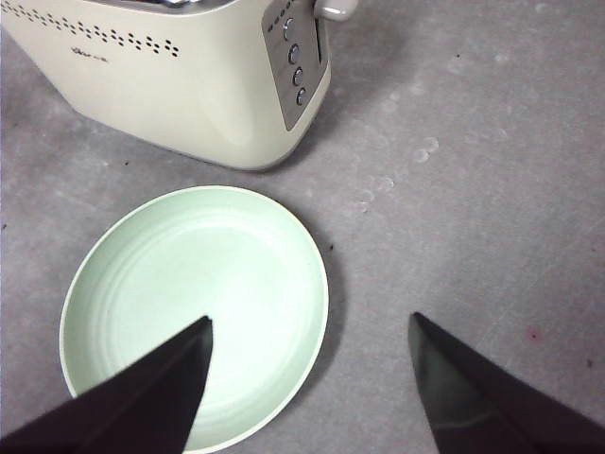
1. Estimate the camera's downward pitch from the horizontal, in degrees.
63°
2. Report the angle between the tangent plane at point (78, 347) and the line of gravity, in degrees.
35°
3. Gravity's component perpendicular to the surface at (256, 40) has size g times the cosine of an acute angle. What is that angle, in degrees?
90°
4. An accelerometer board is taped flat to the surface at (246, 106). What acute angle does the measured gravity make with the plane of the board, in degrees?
2°
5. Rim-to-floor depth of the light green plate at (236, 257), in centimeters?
2.4 cm
